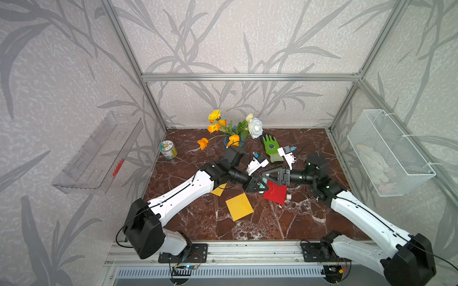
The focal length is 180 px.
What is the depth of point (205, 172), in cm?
55.0
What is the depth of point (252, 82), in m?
1.012
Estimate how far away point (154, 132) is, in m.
1.155
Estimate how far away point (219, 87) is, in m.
1.032
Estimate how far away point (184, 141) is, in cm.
115.7
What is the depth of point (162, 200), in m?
0.451
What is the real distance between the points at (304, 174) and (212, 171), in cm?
33.0
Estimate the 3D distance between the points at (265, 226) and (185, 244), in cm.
36.9
